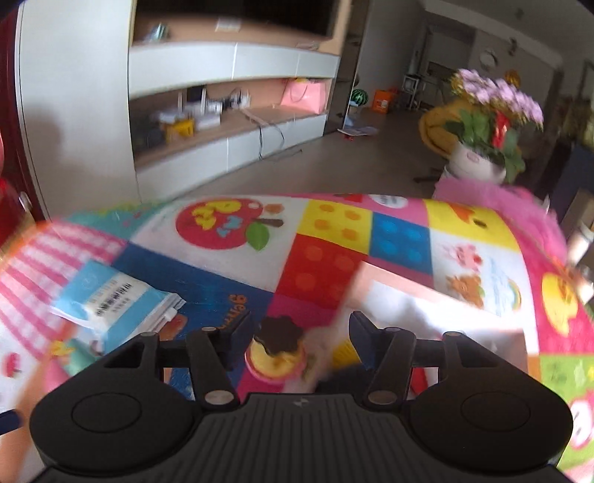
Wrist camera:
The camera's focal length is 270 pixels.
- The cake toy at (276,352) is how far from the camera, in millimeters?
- 200 millimeters
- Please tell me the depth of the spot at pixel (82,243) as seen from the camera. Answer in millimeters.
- 286 millimeters
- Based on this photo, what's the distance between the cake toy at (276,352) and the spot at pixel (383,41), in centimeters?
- 425.3 centimeters
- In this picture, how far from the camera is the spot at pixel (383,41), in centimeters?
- 295.7 centimeters
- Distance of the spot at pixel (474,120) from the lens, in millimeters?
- 840 millimeters
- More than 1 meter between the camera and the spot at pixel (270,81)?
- Yes
